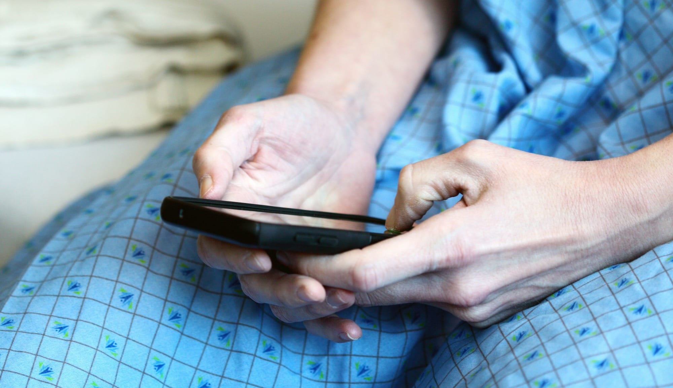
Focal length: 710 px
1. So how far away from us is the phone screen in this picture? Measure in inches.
Its depth is about 15.8 in.
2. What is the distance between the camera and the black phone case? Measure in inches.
12.2 in.
